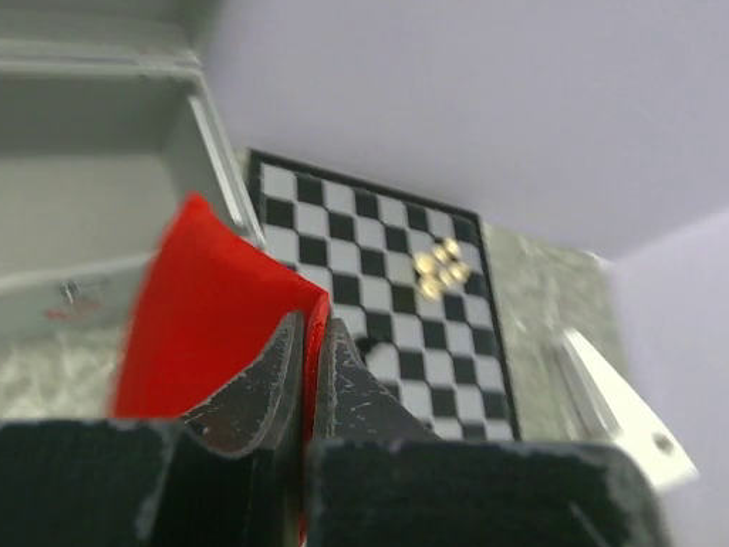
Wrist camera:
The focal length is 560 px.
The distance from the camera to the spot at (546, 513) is 1.3 inches.
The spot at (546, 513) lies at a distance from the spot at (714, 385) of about 33.4 inches.
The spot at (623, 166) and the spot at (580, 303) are 8.7 inches apart.
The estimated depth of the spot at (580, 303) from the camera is 31.8 inches.
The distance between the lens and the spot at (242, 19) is 17.3 inches.
